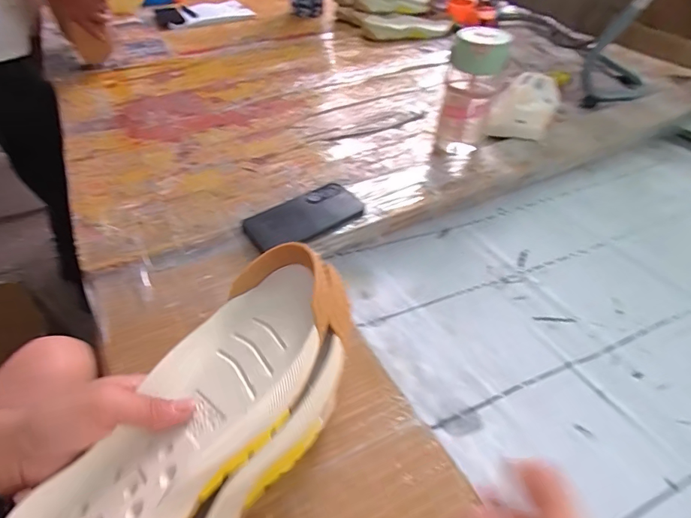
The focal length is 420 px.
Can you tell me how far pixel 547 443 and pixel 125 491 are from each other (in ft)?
1.297

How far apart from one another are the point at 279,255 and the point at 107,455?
0.542ft

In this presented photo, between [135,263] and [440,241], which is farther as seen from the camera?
[440,241]

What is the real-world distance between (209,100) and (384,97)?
37.5 centimetres

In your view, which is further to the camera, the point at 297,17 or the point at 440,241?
the point at 297,17

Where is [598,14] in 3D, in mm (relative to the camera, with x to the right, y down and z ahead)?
(656, -639, 1152)

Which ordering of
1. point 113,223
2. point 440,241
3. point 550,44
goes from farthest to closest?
point 550,44, point 440,241, point 113,223

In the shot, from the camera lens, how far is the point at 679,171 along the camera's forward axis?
0.841 metres

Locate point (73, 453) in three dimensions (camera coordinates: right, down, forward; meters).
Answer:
(-0.159, 0.114, 0.235)

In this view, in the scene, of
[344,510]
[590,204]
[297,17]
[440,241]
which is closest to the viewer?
[344,510]

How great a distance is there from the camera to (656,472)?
1.404 feet

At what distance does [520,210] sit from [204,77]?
0.746 metres

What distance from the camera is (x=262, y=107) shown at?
0.854m

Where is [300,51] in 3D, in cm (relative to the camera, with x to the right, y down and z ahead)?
(-12.3, -55.1, 110.9)

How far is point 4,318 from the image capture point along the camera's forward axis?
76.3 cm

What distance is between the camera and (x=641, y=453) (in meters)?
0.442

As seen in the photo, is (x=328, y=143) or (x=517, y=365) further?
(x=328, y=143)

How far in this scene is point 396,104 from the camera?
0.894 metres

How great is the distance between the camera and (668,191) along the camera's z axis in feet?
2.611

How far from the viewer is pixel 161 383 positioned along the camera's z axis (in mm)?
260

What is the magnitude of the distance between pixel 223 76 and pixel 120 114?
26.5cm

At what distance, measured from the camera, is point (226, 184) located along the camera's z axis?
66.6 centimetres

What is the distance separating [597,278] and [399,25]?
3.097ft
